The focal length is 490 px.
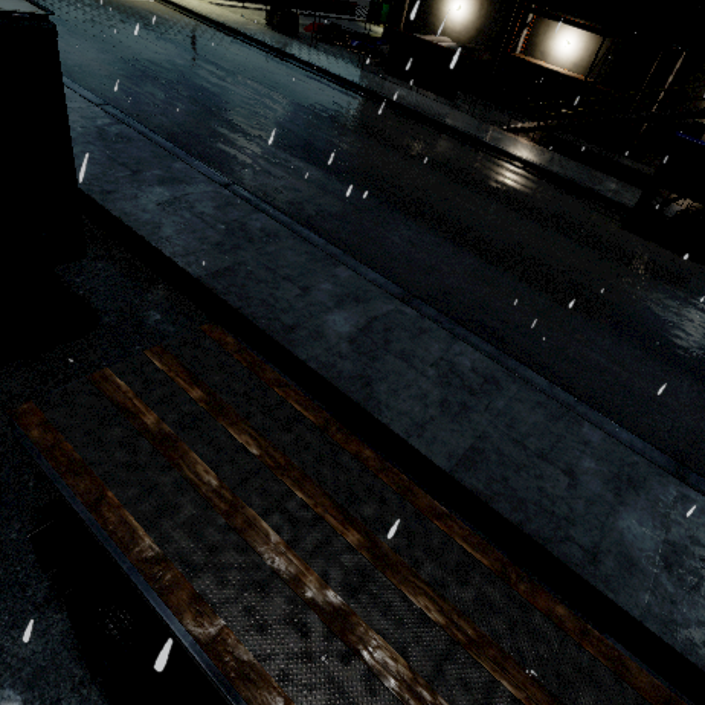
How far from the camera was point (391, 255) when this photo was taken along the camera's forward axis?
34.3ft

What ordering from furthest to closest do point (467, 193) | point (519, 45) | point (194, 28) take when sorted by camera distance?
point (519, 45) → point (194, 28) → point (467, 193)

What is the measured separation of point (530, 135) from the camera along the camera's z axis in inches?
828

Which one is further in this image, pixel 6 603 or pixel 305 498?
pixel 6 603

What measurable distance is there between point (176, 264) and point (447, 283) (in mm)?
5271

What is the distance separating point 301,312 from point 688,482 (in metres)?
6.24

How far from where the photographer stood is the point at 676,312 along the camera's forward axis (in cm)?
1127

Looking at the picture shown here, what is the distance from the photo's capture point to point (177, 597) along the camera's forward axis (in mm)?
3492

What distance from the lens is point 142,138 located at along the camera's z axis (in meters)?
11.7

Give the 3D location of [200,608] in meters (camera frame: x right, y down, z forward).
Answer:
(-1.00, 1.69, 3.47)

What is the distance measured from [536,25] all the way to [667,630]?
95.7 feet

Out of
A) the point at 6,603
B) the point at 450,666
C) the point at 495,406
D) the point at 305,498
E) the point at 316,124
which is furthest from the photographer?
the point at 316,124

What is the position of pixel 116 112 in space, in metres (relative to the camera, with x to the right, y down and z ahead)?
(-5.99, -6.20, 12.48)

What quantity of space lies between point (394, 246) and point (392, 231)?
73cm

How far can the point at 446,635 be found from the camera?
11.9ft

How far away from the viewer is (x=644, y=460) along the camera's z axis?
6.98m

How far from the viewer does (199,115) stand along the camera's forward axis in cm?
1438

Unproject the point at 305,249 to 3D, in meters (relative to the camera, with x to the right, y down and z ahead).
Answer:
(-0.88, -2.04, 9.41)

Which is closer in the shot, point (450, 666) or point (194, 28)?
point (450, 666)

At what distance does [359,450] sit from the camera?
4672mm

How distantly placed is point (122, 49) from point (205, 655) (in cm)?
2089

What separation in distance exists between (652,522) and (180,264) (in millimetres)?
7886
